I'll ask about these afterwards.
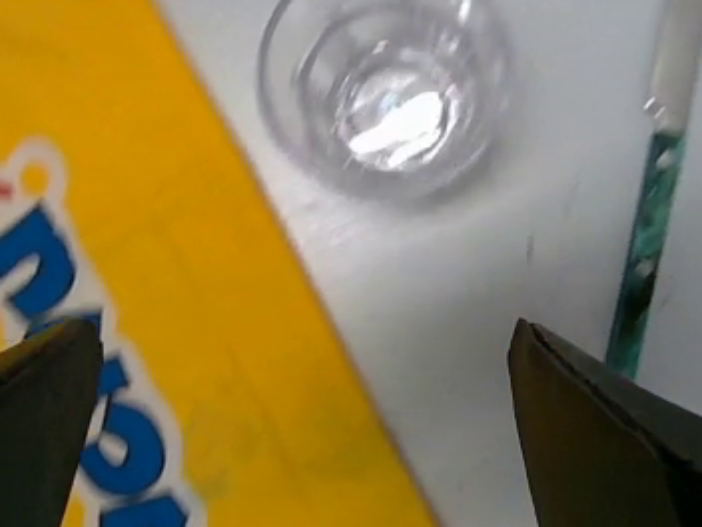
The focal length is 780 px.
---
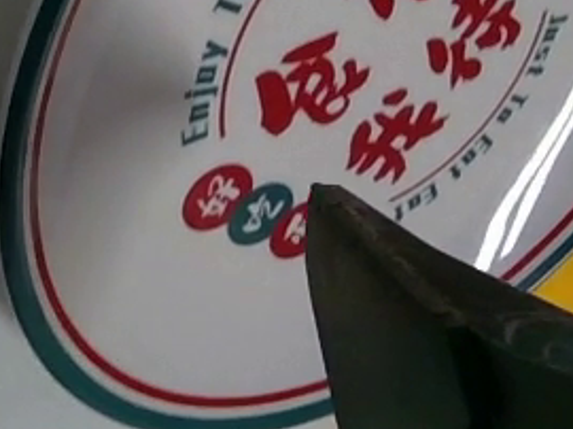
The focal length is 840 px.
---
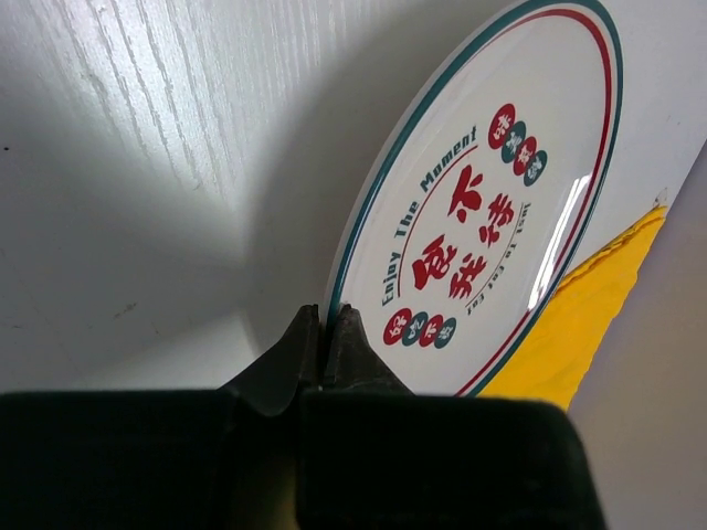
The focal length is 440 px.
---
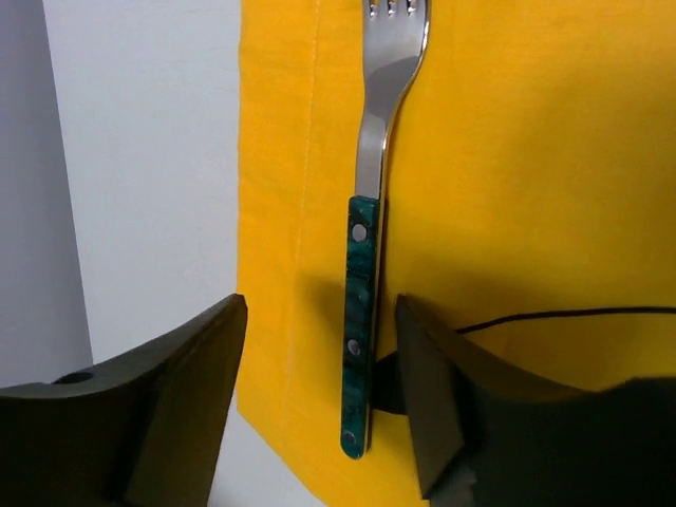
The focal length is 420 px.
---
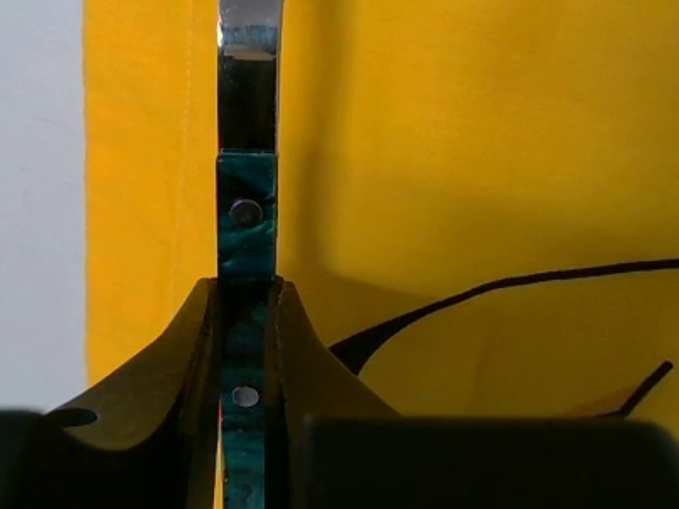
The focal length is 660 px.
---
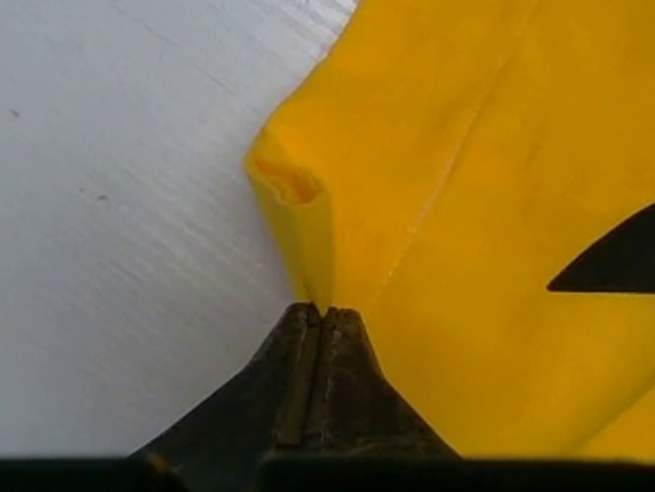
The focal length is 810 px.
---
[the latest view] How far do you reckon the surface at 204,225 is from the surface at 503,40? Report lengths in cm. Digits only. 9
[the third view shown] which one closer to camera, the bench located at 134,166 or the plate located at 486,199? bench
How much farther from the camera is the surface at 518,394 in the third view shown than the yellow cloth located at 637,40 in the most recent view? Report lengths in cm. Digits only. 22
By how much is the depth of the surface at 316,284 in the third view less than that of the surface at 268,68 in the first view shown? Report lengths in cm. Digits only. 18
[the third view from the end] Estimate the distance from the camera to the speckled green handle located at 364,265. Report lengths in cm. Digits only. 14
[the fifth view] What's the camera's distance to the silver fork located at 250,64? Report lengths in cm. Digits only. 12
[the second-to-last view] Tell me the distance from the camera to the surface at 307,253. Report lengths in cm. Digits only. 16
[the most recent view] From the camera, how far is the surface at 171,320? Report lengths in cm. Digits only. 23
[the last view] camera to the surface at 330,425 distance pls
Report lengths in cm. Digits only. 9
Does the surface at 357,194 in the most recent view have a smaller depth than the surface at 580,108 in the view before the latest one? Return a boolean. false
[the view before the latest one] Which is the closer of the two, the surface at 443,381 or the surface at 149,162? surface at 443,381
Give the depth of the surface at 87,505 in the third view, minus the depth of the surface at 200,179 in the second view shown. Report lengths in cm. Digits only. -16
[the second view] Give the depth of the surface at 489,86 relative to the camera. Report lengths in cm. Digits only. 23
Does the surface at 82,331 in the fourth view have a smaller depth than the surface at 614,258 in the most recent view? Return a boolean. false
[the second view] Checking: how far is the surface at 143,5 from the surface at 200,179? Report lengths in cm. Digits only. 5
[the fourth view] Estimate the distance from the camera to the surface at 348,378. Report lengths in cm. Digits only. 17
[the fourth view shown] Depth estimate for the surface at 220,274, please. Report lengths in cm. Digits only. 23
